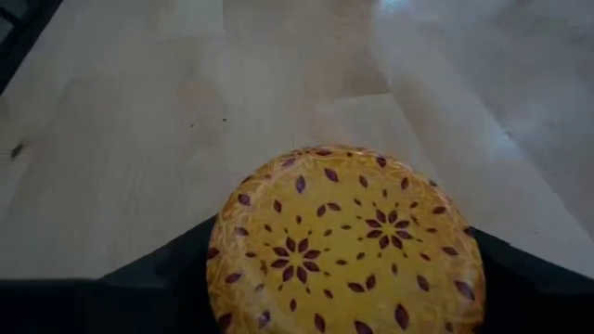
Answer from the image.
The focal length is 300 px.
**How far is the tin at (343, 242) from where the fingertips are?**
4.1 cm

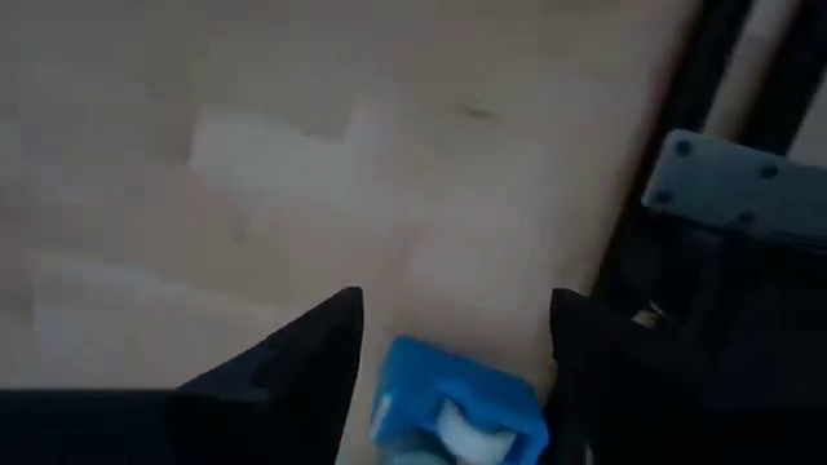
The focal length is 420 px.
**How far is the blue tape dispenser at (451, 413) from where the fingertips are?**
18.6 cm

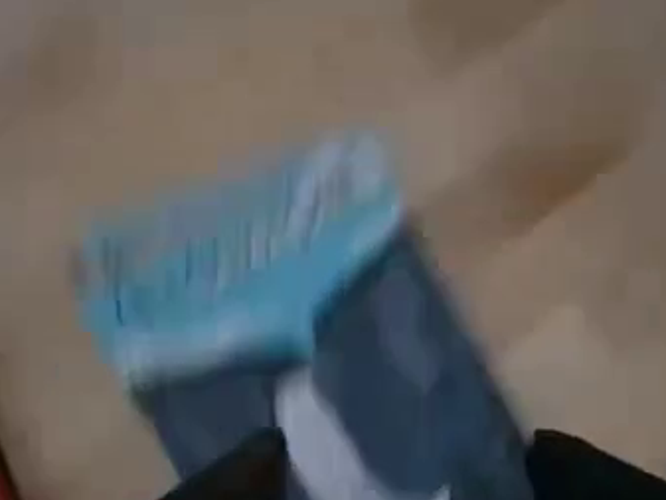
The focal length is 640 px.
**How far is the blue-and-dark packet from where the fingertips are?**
20.5 cm

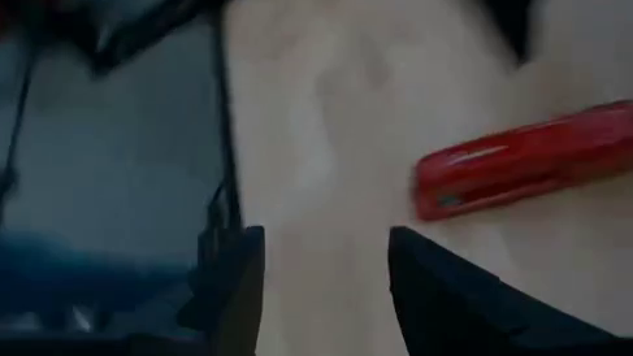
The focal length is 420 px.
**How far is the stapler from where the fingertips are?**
27.0 cm

